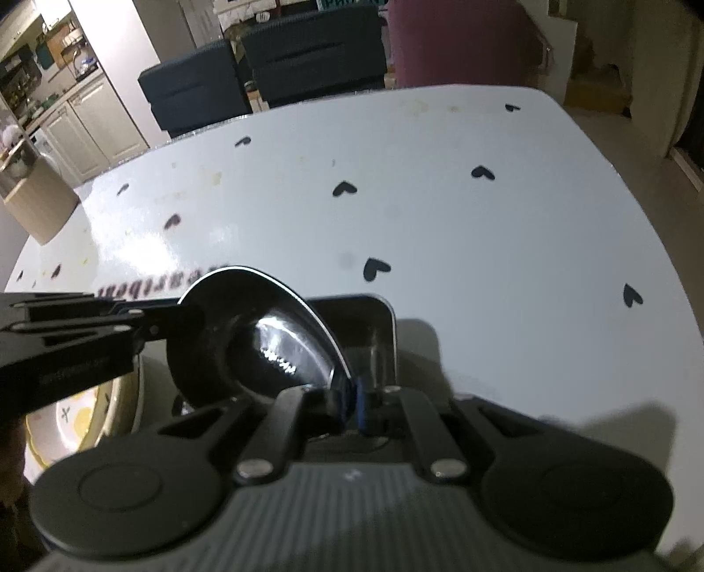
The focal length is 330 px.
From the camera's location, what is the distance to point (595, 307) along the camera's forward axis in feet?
0.746

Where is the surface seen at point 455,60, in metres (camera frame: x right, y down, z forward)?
(0.516, -1.210, 1.270)

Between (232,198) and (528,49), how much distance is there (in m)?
1.905

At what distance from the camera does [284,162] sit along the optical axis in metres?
0.382

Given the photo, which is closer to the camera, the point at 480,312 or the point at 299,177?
the point at 480,312

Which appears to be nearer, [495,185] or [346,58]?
[495,185]

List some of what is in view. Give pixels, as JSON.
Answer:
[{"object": "tilted black bowl", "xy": [263, 335]}, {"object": "dark square dish", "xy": [373, 321]}]

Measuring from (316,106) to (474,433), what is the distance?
51.4cm

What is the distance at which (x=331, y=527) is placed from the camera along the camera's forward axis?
0.140ft

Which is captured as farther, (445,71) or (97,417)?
(445,71)

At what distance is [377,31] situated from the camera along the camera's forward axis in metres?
0.650

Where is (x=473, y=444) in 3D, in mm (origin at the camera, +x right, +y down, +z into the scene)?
(28, 34, 68)

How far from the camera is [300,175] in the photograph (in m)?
0.363

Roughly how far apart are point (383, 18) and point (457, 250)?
77.6 cm

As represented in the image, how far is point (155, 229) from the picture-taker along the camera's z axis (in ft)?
1.207

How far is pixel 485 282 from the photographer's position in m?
0.258

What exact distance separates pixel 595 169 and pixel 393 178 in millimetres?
268

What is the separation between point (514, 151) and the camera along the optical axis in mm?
335
